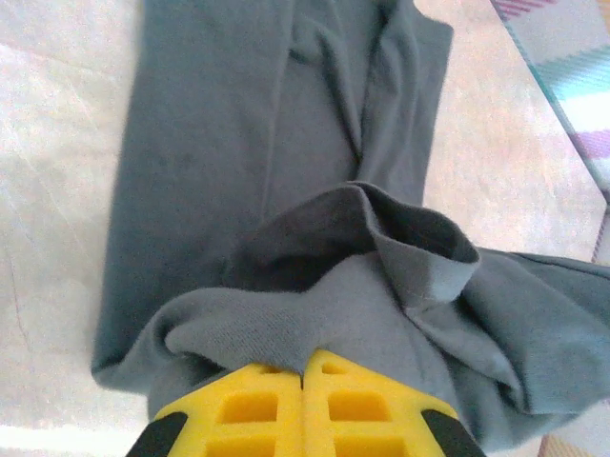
The distance between the camera and the spot at pixel (30,53) comes out to 7.4 inches.
The nearer to the camera, of the spot at pixel (407,182) and the spot at pixel (274,199), is the spot at pixel (274,199).
The Euclidean distance from the spot at pixel (517,19) to the spot at pixel (46,408) measures 23.5 inches.
Measured from the camera, the spot at pixel (492,36) is 16.9 inches away.
The depth of the spot at pixel (517,19) is 17.9 inches.
In this image, the depth of the spot at pixel (46,408) is roughly 8.1 inches.
As the crow flies, the spot at pixel (274,199) to the spot at pixel (132,288) is 4.5 inches.
In camera coordinates, the spot at pixel (132,288) has a depth of 8.9 inches.
